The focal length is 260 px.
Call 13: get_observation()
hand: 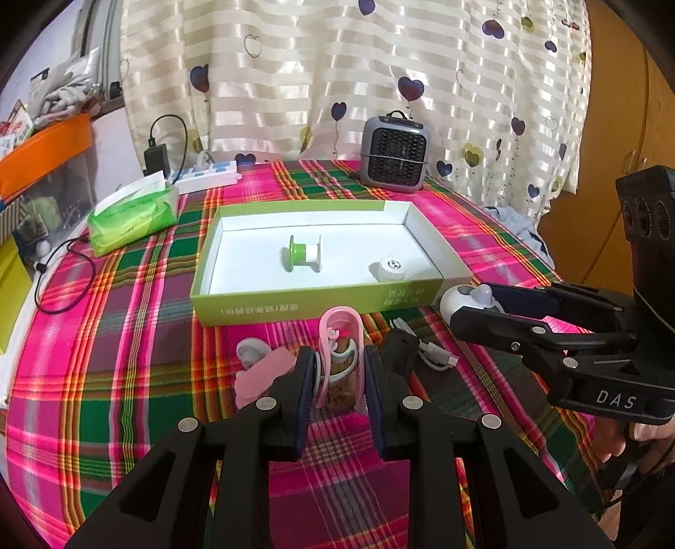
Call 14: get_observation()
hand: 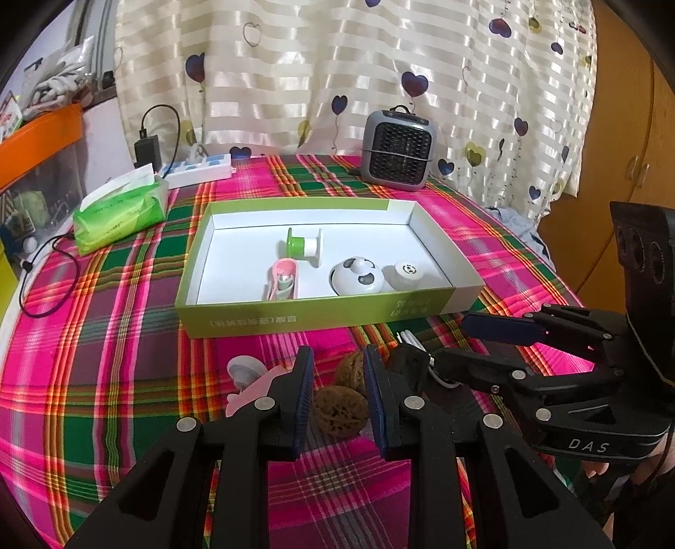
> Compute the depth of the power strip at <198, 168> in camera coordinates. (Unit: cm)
34.7 centimetres
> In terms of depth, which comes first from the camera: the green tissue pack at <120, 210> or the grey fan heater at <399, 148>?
The green tissue pack
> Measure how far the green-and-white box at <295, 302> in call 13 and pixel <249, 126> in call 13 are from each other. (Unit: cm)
43.3 centimetres
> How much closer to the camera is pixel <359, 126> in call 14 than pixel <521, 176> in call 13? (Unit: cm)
19.6 centimetres
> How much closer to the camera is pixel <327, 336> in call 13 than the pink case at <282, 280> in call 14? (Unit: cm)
7.7 centimetres
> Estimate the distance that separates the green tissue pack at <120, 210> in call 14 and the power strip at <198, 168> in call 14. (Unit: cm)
16.4 centimetres
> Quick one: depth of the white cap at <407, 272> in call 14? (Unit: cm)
21.8 centimetres
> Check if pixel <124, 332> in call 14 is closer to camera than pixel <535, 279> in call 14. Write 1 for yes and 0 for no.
1
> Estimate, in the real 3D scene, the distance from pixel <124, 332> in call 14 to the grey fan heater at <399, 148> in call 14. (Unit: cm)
42.5 centimetres
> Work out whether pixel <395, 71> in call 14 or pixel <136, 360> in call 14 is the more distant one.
Pixel <395, 71> in call 14
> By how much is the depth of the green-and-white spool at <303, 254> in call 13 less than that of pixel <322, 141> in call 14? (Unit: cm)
25.7 centimetres
